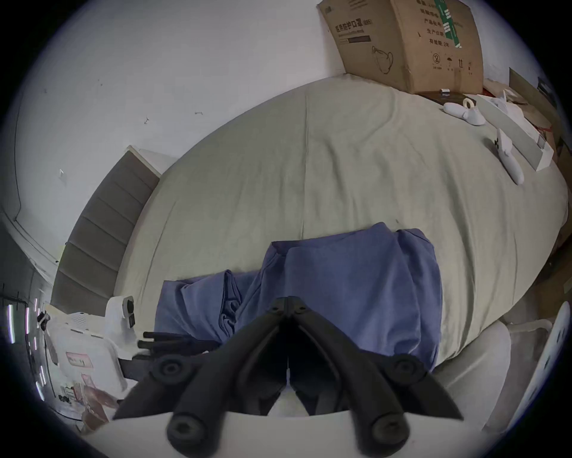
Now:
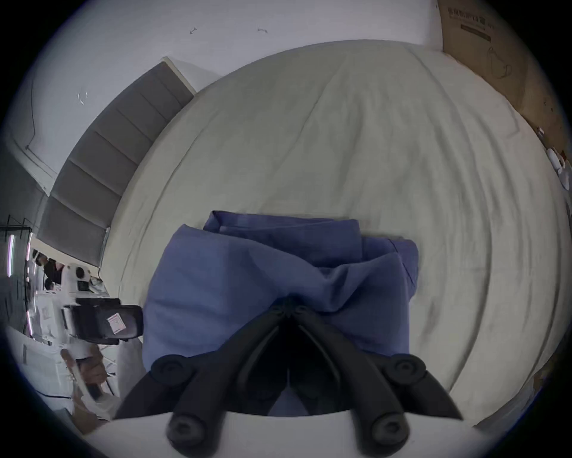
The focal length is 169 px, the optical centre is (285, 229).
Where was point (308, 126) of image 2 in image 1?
[217, 211]
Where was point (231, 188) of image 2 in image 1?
[185, 254]
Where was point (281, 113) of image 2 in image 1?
[207, 202]
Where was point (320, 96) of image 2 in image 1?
[226, 184]
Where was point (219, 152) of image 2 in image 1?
[178, 234]
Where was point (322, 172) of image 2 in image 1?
[219, 237]
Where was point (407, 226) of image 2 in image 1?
[249, 252]
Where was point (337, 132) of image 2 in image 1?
[228, 211]
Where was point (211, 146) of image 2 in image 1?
[174, 230]
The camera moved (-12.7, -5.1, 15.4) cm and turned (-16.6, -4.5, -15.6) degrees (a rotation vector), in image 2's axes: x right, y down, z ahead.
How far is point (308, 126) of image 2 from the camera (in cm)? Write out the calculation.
Same point in image 1: (217, 211)
Lens distortion: too large to triangulate
Depth ≈ 18.8 cm
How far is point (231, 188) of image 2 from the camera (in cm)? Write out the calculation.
Same point in image 1: (185, 254)
Lens distortion: too large to triangulate
Depth ≈ 19.2 cm
